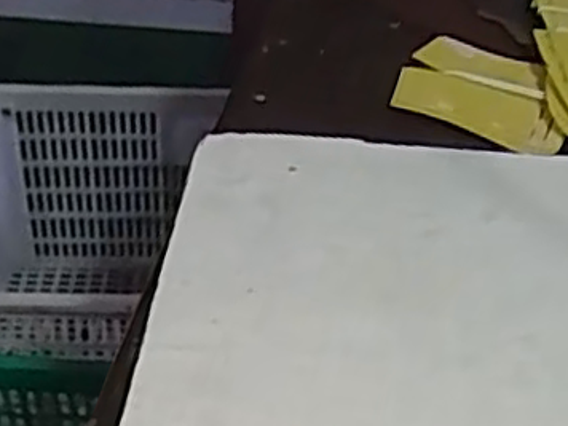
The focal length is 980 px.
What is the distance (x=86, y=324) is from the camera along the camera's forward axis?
1050 millimetres

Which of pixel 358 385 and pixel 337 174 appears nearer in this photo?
pixel 358 385

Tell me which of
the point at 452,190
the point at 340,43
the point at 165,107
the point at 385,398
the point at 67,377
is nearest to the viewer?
the point at 385,398

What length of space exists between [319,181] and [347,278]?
0.065 meters

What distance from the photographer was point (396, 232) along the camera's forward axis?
397 mm

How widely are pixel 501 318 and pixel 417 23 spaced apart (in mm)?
248

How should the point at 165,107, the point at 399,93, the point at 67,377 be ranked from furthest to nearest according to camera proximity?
1. the point at 165,107
2. the point at 67,377
3. the point at 399,93

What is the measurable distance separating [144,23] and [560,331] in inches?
79.36

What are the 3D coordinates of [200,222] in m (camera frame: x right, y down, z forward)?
(-0.033, 0.004, 0.395)

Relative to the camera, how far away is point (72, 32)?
2.280m

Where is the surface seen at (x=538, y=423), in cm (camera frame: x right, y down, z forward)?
(8.3, 6.9, 31.8)

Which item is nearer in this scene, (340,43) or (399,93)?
(399,93)

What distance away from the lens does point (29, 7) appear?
227.3 cm

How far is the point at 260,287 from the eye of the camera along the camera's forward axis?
0.365m

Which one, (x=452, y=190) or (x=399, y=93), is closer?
(x=452, y=190)

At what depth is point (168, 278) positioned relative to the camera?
1.193 feet

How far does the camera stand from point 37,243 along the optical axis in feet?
4.943

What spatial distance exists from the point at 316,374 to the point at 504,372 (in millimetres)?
65

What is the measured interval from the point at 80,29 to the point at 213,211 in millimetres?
1968

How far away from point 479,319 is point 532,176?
0.104 metres

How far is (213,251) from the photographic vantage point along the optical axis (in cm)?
38.0

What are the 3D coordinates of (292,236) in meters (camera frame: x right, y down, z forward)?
(0.004, 0.010, 0.392)

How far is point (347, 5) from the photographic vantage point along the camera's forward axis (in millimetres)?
570
